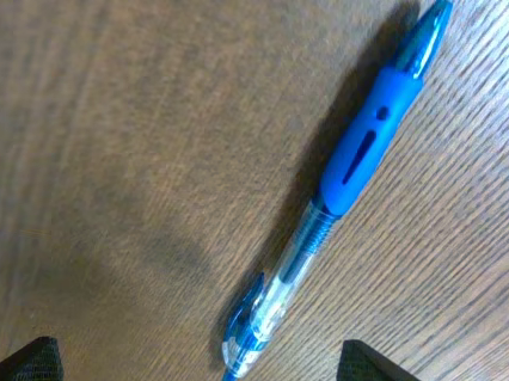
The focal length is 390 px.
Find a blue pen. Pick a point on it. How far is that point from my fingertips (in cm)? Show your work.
Where the fingertips would meet: at (200, 356), depth ~ 9.5 cm
Blue pen: at (261, 309), depth ~ 13.7 cm
Forward = object depth - fingertip depth = 13.7 - 9.5 = 4.2 cm
Right of the fingertips ~ 2.1 cm
Down from the fingertips ~ -0.1 cm
Straight-line distance = sqrt(forward**2 + right**2 + down**2) = sqrt(4.2**2 + 2.1**2 + (-0.1)**2) = 4.7 cm
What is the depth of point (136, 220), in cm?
13.2
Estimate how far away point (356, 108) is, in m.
0.108
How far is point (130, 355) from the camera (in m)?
0.167
